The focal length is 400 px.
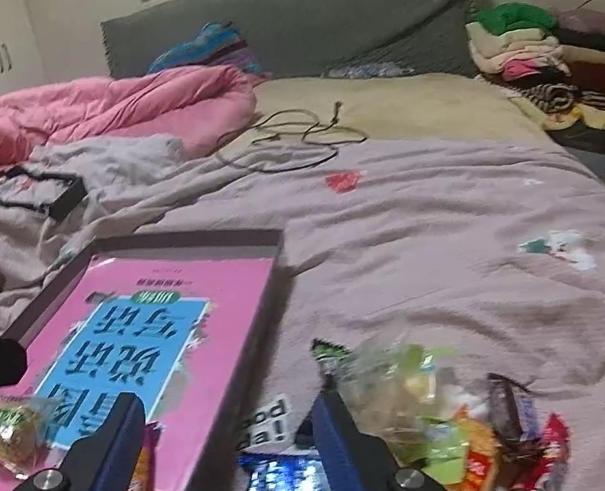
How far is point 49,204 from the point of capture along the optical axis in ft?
1.496

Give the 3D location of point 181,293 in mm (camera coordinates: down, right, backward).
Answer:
(43, -109, -349)

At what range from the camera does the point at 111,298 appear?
0.352m

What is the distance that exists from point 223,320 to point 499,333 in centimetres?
21.1

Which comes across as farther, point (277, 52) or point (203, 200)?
point (277, 52)

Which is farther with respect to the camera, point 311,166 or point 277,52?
point 277,52

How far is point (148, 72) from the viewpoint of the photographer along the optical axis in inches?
80.67

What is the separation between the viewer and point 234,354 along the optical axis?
277 mm

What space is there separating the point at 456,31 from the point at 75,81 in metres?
1.731

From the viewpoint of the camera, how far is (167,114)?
918 mm

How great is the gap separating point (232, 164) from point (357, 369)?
0.493 m

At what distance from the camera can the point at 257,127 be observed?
974 mm

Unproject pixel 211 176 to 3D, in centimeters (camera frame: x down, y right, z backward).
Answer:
(-10.5, -13.3, -58.3)

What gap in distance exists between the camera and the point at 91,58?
7.561ft

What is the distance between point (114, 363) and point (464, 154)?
23.27 inches

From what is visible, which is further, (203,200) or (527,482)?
(203,200)

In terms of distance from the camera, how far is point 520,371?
233 millimetres

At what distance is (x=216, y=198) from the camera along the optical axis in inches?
21.35

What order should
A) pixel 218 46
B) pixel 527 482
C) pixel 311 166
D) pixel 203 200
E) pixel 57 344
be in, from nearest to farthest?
pixel 527 482 → pixel 57 344 → pixel 203 200 → pixel 311 166 → pixel 218 46

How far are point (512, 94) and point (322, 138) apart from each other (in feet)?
3.439

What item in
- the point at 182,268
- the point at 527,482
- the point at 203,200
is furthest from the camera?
the point at 203,200

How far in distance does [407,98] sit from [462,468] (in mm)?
1178

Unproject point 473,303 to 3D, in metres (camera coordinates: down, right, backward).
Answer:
(0.038, 0.126, -0.271)
